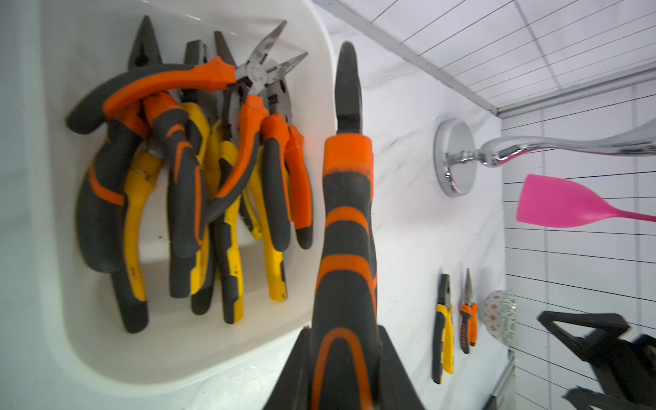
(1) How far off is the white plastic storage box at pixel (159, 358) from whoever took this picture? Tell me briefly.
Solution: Roughly 13.2 cm.
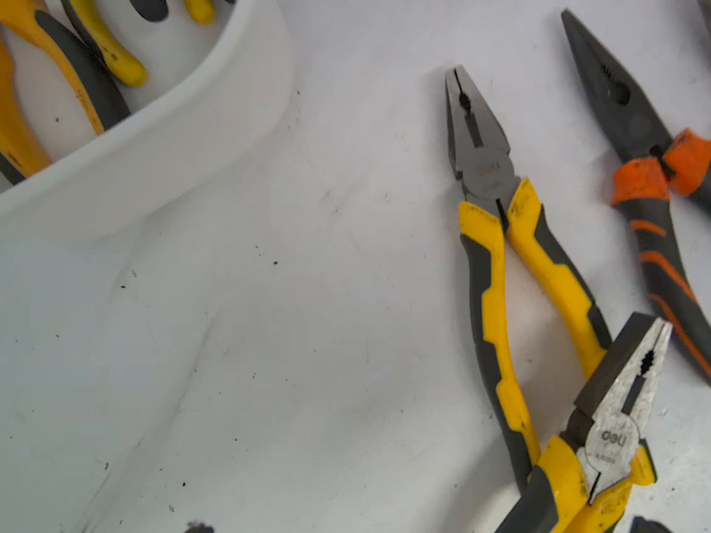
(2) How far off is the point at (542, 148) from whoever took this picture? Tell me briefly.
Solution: Roughly 17.9 cm.
